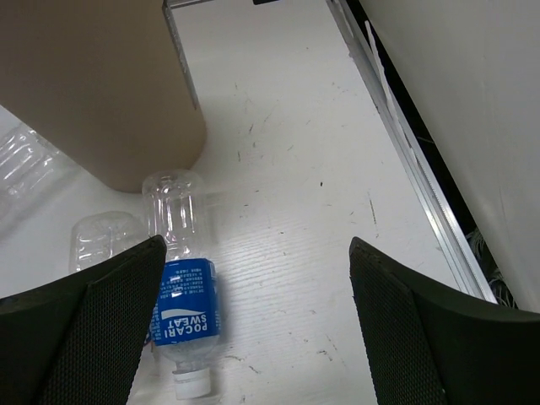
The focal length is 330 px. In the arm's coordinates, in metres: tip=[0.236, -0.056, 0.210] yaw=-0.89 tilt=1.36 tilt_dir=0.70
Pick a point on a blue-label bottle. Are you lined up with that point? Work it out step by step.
Blue-label bottle: pixel (186, 295)
Where the gripper would land if it went straight down: (283, 314)
Error right in the picture ≈ -0.080 m
Error up in the picture ≈ 0.007 m
Picture right, in the arm's axes = (cos(yaw), sin(yaw)) = (cos(-0.89), sin(-0.89)) = (0.629, -0.777)
Picture up, in the arm's axes = (-sin(yaw), cos(yaw)) = (0.777, 0.629)
Move = error right * picture right + error up * picture up = -0.080 * (0.629, -0.777) + 0.007 * (0.777, 0.629) = (-0.045, 0.067) m
New position = tip + move = (0.236, -0.056) + (-0.045, 0.067) = (0.191, 0.011) m
Distance to move = sqrt((-0.045)^2 + 0.067^2) = 0.081 m
Lined up (within 0.02 m)? 0.081 >= 0.02, so no
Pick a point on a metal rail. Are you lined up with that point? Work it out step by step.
Metal rail: pixel (422, 194)
Where the gripper would land if it went straight down: (283, 314)
Error right in the picture ≈ 0.161 m
Error up in the picture ≈ 0.132 m
Picture right, in the arm's axes = (cos(yaw), sin(yaw)) = (cos(-0.89), sin(-0.89)) = (0.629, -0.777)
Picture up, in the arm's axes = (-sin(yaw), cos(yaw)) = (0.777, 0.629)
Move = error right * picture right + error up * picture up = 0.161 * (0.629, -0.777) + 0.132 * (0.777, 0.629) = (0.204, -0.042) m
New position = tip + move = (0.236, -0.056) + (0.204, -0.042) = (0.440, -0.098) m
Distance to move = sqrt(0.204^2 + (-0.042)^2) = 0.208 m
Lined up (within 0.02 m)? 0.208 >= 0.02, so no
